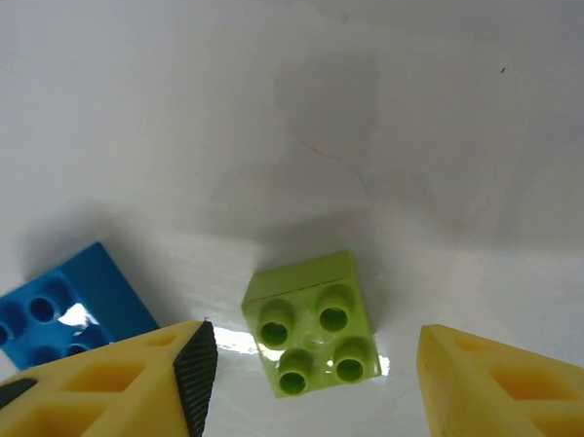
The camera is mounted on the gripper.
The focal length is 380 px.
Sweeping your eyes across this photo in one direction, from which side, left or right, should you start so that the small blue brick at column 79, row 308 is seen before the small lime brick at column 304, row 310? Left.
Which side of the small blue brick at column 79, row 308, left or right in the camera view, faces away from the small lime brick at column 304, row 310? Left.
